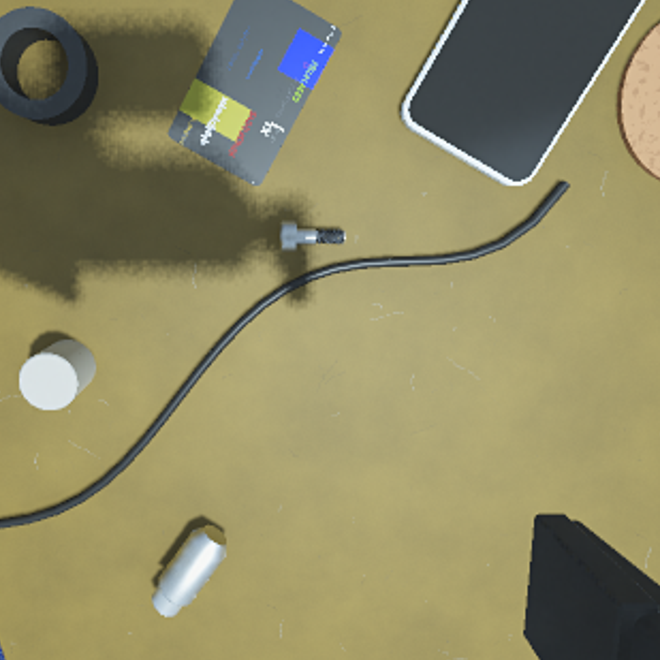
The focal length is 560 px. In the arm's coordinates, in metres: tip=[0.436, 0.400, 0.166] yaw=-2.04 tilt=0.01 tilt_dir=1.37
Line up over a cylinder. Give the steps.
Cylinder: at (56, 374)
Spot straight below the gripper: (261, 340)
Offset right in the picture ≈ -0.101 m
Offset up in the picture ≈ -0.010 m
Picture right, in the arm's axes = (cos(yaw), sin(yaw)) = (cos(-2.04), sin(-2.04)) = (-0.452, -0.892)
Picture up, in the arm's axes = (-sin(yaw), cos(yaw)) = (0.892, -0.452)
Move = offset right × picture right + offset up × picture up = -0.101 × (-0.452, -0.892) + (-0.010) × (0.892, -0.452) = (0.037, 0.095) m
Target = tip + move = (0.436, 0.400) + (0.037, 0.095) = (0.473, 0.495) m
Length of the move = √(0.037² + 0.095²) = 0.102 m
Already lined up (within 0.02 m)? 0.102 ≥ 0.02, so no
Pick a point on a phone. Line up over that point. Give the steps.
Phone: at (539, 28)
Spot straight below the gripper: (261, 340)
Offset right in the picture ≈ 0.132 m
Offset up in the picture ≈ 0.154 m
Picture right, in the arm's axes = (cos(yaw), sin(yaw)) = (cos(-2.04), sin(-2.04)) = (-0.452, -0.892)
Picture up, in the arm's axes = (-sin(yaw), cos(yaw)) = (0.892, -0.452)
Move = offset right × picture right + offset up × picture up = 0.132 × (-0.452, -0.892) + 0.154 × (0.892, -0.452) = (0.078, -0.187) m
Target = tip + move = (0.436, 0.400) + (0.078, -0.187) = (0.514, 0.213) m
Length of the move = √(0.078² + (-0.187)²) = 0.203 m
Already lined up (within 0.02 m)? 0.203 ≥ 0.02, so no
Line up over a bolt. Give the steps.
Bolt: at (306, 236)
Spot straight below the gripper: (261, 340)
Offset right in the picture ≈ 0.023 m
Offset up in the picture ≈ 0.056 m
Picture right, in the arm's axes = (cos(yaw), sin(yaw)) = (cos(-2.04), sin(-2.04)) = (-0.452, -0.892)
Picture up, in the arm's axes = (-sin(yaw), cos(yaw)) = (0.892, -0.452)
Move = offset right × picture right + offset up × picture up = 0.023 × (-0.452, -0.892) + 0.056 × (0.892, -0.452) = (0.040, -0.046) m
Target = tip + move = (0.436, 0.400) + (0.040, -0.046) = (0.476, 0.354) m
Length of the move = √(0.040² + (-0.046)²) = 0.061 m
Already lined up (within 0.02 m)? 0.061 ≥ 0.02, so no
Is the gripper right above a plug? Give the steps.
Plug: at (189, 569)
Spot straight below the gripper: (261, 340)
Offset right in the picture ≈ -0.039 m
Offset up in the picture ≈ -0.122 m
Picture right, in the arm's axes = (cos(yaw), sin(yaw)) = (cos(-2.04), sin(-2.04)) = (-0.452, -0.892)
Picture up, in the arm's axes = (-sin(yaw), cos(yaw)) = (0.892, -0.452)
Move = offset right × picture right + offset up × picture up = -0.039 × (-0.452, -0.892) + (-0.122) × (0.892, -0.452) = (-0.091, 0.090) m
Target = tip + move = (0.436, 0.400) + (-0.091, 0.090) = (0.345, 0.490) m
Length of the move = √((-0.091)² + 0.090²) = 0.128 m
Lined up (within 0.02 m)? 0.128 ≥ 0.02, so no
